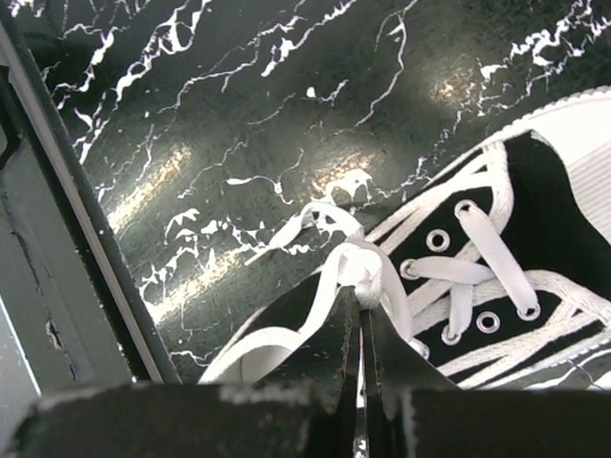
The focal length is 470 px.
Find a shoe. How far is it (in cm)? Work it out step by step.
Position in the image: (574, 221)
Endpoints: (428, 185), (509, 380)
Size in the image = √((509 − 428)² + (380 − 185)²) = 211 px
Actual size ≈ 8.5 cm
Depth = focal length × actual size / size in the image = 470 × 8.5 / 211 = 18.9 cm
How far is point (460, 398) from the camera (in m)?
0.034
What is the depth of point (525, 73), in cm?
21.1
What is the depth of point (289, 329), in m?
0.187
